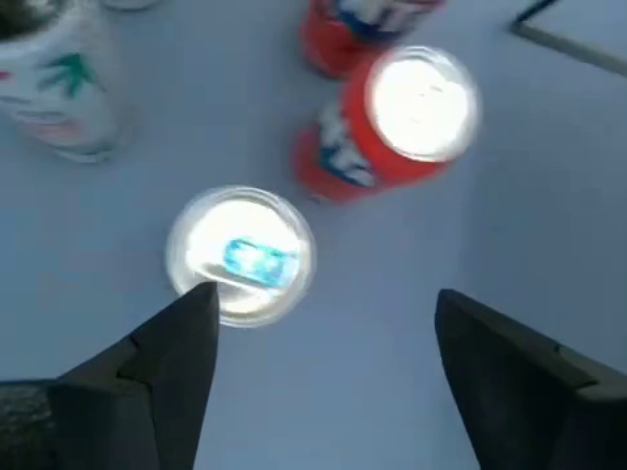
- is the point at column 214, row 247 nearer to camera compared to the point at column 216, row 430
- yes
- Given the point at column 359, row 140 and the point at column 585, row 240, return the one farther from the camera.
- the point at column 585, row 240
- Could you estimate how far the point at column 555, row 45 is from the camera?
- approximately 14.7 inches
- Give an estimate of the distance between the point at column 359, row 140 and the point at column 216, row 430.
- approximately 8.0 inches
- Estimate how far from the lens the point at column 186, row 327 is.
- approximately 3.0 inches
